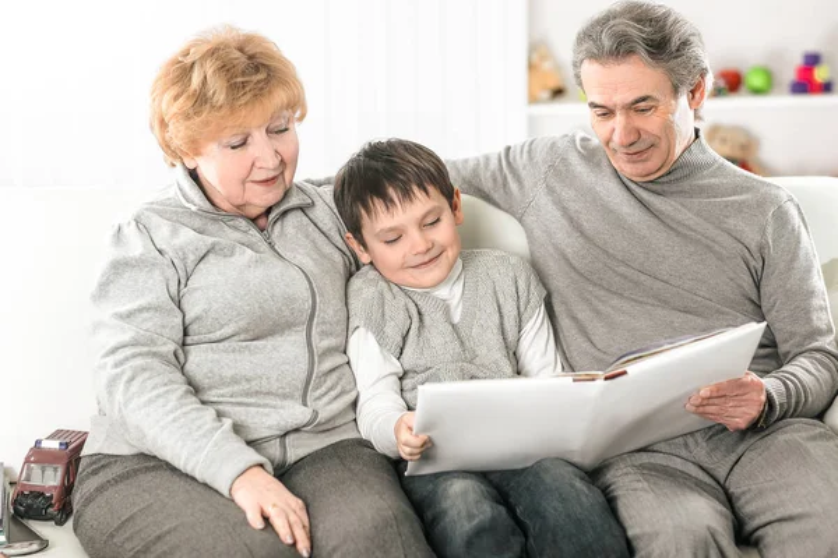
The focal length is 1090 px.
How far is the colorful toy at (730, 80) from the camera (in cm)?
376.0
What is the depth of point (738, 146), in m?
3.824
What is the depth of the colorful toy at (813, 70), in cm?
371.5
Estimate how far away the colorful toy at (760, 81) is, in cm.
372.2
